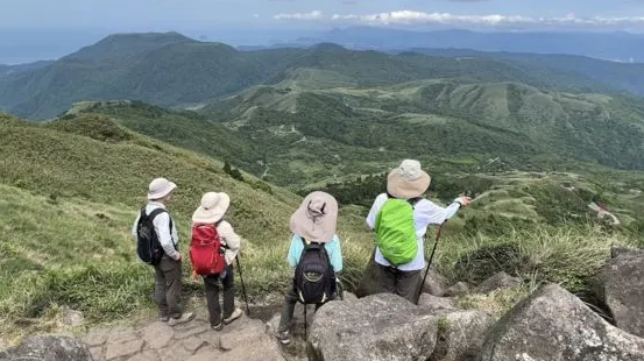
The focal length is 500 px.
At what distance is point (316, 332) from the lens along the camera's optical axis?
238 inches

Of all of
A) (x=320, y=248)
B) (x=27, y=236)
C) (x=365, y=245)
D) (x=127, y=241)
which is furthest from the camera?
(x=127, y=241)

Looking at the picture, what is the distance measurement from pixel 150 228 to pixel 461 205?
16.7 feet

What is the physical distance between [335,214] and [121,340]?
13.0 feet

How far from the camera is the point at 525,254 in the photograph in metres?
9.78

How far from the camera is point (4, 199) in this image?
2021 cm

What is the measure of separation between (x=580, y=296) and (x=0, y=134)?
130ft

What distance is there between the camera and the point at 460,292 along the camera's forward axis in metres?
9.72

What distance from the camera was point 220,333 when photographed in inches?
322

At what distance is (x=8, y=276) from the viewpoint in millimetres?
12116

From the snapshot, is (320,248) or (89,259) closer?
(320,248)

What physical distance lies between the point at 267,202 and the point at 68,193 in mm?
18528

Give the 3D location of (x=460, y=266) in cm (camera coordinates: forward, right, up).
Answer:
(1096, 305, -189)

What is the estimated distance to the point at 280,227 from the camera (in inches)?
1360

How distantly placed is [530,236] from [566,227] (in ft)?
4.84

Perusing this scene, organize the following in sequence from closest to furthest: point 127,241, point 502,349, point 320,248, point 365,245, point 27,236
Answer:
point 502,349 < point 320,248 < point 365,245 < point 27,236 < point 127,241

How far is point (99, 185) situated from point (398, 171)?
29182mm

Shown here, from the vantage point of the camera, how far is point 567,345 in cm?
470

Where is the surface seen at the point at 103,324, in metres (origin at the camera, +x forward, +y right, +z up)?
(8.45, -3.68, -2.42)

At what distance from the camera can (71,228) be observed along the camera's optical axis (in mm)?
19114

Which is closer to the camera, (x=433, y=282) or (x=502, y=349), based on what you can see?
(x=502, y=349)

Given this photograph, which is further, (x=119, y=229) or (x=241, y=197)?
(x=241, y=197)

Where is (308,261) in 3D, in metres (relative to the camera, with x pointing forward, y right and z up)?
(7.45, -0.21, -1.21)
